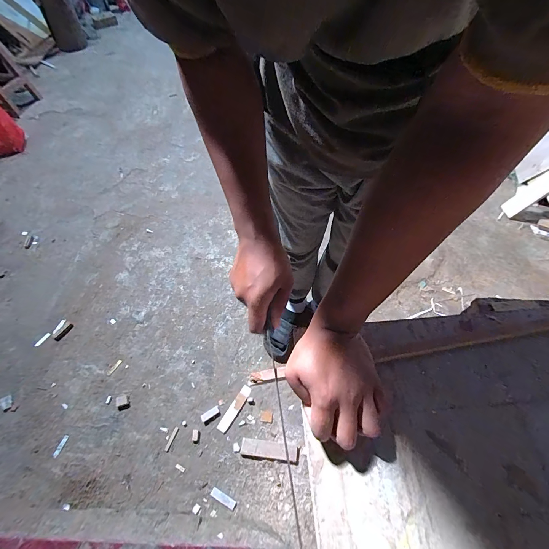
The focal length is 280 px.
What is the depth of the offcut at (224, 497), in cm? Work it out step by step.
Opposite edges: (211, 490), (235, 507)
Actual size ≈ 8.6 cm
Apparent size = √((235 − 211)² + (507 − 490)²) = 29 px
Distance = focal length × actual size ÷ apparent size = 280 × 8.6 ÷ 29 = 83.0 cm
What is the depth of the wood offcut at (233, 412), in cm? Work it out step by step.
Opposite edges: (250, 387), (219, 431)
Actual size ≈ 18.3 cm
Apparent size = √((250 − 219)² + (431 − 387)²) = 54 px
Distance = focal length × actual size ÷ apparent size = 280 × 18.3 ÷ 54 = 94.9 cm
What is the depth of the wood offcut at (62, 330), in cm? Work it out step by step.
Opposite edges: (69, 321), (54, 340)
Actual size ≈ 9.6 cm
Apparent size = √((69 − 54)² + (340 − 321)²) = 24 px
Distance = focal length × actual size ÷ apparent size = 280 × 9.6 ÷ 24 = 112.0 cm
